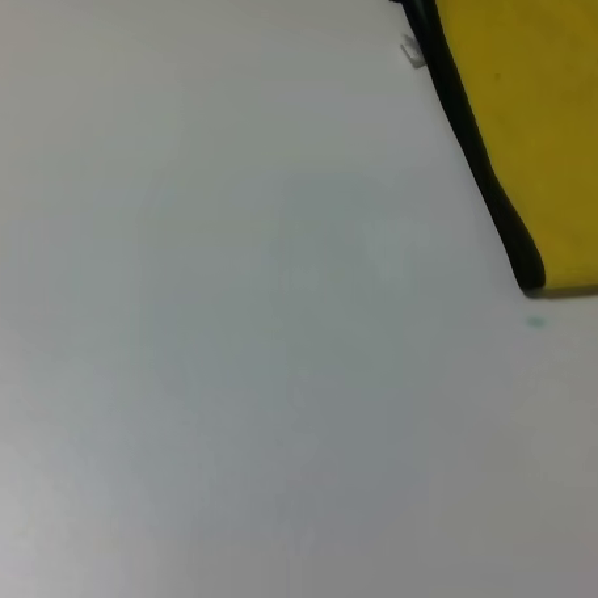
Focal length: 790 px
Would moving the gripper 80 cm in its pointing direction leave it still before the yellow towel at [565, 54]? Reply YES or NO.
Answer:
NO
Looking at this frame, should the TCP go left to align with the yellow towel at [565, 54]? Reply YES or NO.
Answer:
NO
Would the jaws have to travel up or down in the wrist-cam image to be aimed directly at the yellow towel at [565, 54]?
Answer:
up
